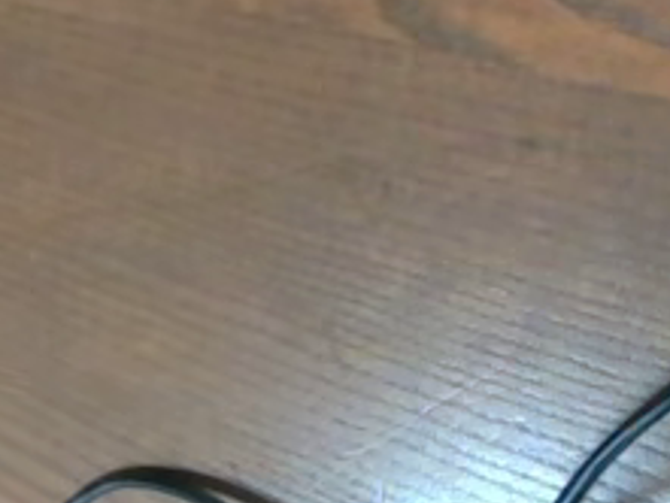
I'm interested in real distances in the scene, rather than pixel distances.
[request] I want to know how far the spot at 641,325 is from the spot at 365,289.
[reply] Roughly 7.0 centimetres in a straight line.
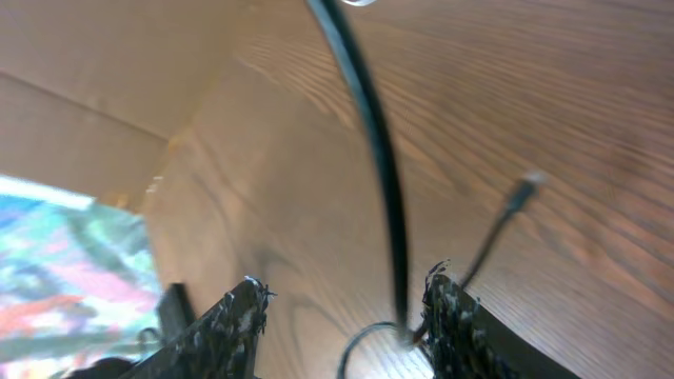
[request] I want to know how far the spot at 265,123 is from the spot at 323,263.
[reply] Roughly 28.9 centimetres in a straight line.
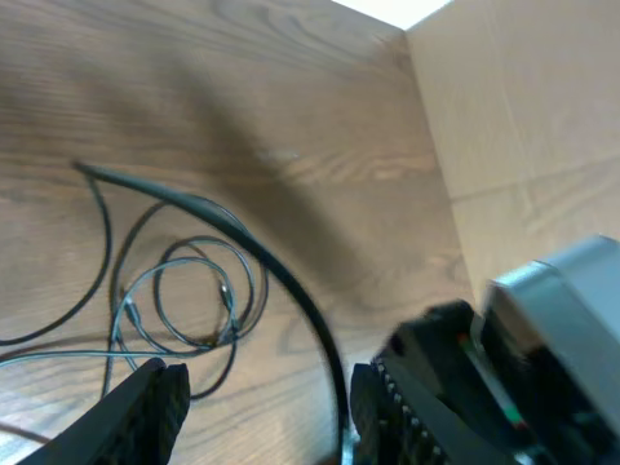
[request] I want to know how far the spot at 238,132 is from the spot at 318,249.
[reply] Roughly 20.3 centimetres in a straight line.
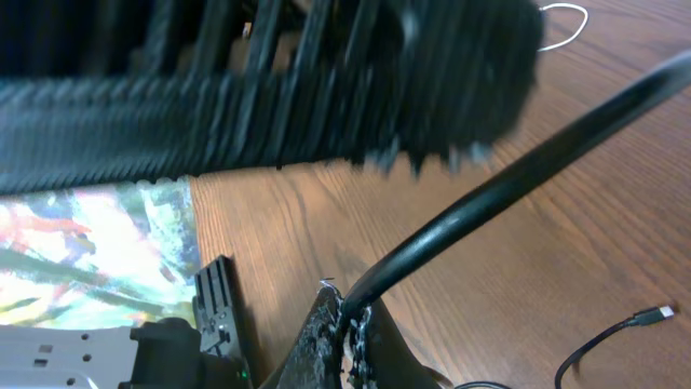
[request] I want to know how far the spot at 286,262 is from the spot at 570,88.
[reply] Roughly 44.9 centimetres in a straight line.
